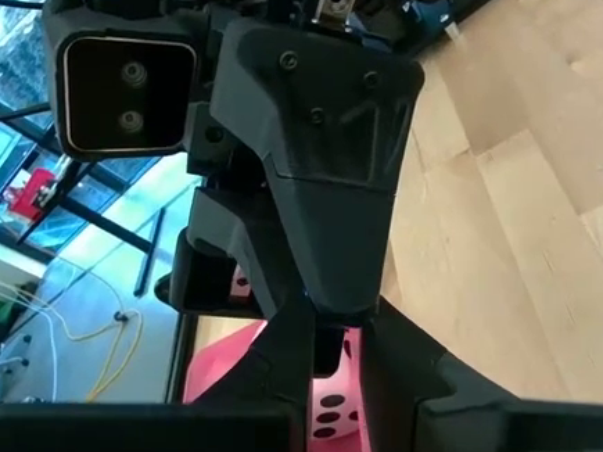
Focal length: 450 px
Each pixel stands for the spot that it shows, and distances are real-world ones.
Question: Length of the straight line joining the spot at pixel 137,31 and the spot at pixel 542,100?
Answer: 34.8 centimeters

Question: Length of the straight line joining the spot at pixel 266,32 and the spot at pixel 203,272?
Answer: 10.3 centimeters

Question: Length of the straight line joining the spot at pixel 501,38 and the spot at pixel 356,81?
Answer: 40.8 centimeters

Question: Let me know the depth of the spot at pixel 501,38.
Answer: 45.9 centimeters

